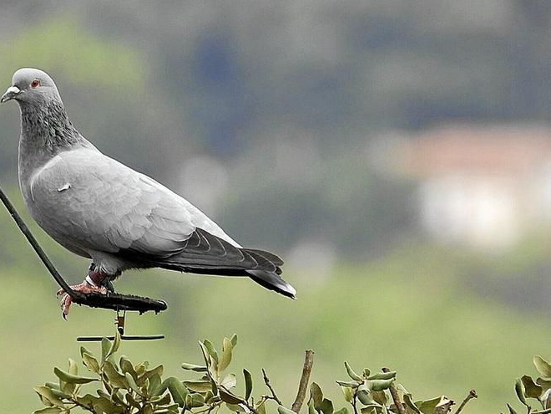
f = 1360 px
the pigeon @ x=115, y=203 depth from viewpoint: 119.9 cm
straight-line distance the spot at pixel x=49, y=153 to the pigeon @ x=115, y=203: 7.6 cm
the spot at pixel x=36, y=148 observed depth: 121.4 cm
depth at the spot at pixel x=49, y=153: 121.4 cm
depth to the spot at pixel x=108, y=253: 119.4 cm
